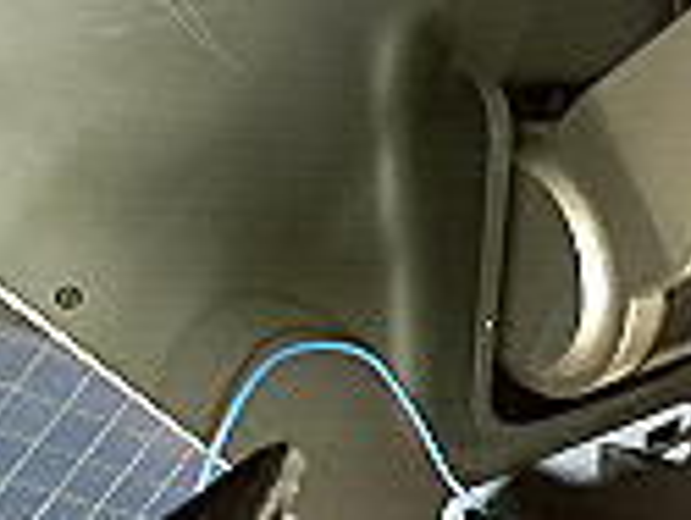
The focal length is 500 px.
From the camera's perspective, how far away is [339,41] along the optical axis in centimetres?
21.4

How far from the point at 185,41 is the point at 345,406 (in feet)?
0.61

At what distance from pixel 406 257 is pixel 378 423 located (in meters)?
0.10

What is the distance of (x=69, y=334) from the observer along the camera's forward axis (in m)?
0.20

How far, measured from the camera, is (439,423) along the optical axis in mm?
274

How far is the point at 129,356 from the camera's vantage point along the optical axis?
214 millimetres

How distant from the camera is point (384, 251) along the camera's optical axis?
0.791 ft

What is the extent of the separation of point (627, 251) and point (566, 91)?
15.3 cm

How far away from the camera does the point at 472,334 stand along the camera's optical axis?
23.8 centimetres

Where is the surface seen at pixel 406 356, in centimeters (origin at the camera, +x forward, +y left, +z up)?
(25.9, -3.2, -5.1)

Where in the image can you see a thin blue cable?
(317, 345)

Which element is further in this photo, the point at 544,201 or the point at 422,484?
the point at 422,484

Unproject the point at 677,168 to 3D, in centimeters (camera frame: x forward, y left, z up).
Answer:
(16.8, -11.5, 3.2)

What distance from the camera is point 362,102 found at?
22.2 cm

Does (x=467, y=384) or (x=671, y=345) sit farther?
(x=467, y=384)

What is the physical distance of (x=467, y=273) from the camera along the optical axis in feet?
0.75

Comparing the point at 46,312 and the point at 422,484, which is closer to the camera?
the point at 46,312

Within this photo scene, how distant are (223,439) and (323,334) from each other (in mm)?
71
